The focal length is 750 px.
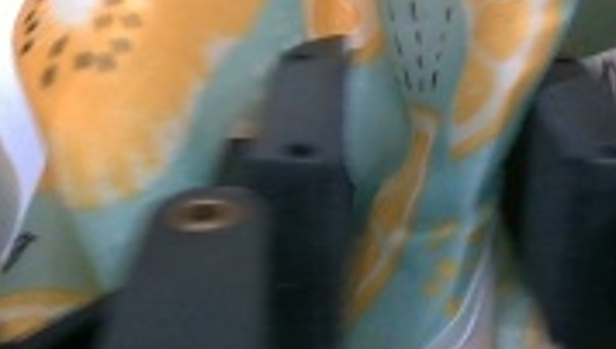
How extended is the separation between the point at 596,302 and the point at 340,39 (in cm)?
4.3

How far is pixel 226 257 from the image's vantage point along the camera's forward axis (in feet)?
0.218

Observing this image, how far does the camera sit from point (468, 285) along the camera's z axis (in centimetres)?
8.5

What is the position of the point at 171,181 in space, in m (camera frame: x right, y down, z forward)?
(-0.016, 0.001, 0.093)

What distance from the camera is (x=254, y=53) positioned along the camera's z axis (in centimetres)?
9.5

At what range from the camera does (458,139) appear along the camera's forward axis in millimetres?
82

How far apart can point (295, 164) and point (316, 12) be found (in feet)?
0.097

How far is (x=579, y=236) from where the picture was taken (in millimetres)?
73

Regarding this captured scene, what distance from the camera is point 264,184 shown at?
0.076 metres

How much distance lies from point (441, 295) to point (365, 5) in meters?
0.036

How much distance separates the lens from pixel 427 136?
85 millimetres

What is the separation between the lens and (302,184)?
0.075 meters

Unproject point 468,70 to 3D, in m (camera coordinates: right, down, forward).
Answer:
(0.018, -0.011, 0.081)

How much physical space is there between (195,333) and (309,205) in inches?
0.83

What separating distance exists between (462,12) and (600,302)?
0.034 metres

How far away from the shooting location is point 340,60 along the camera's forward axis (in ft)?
0.297

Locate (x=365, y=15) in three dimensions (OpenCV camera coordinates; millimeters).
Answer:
(7, -20, 93)
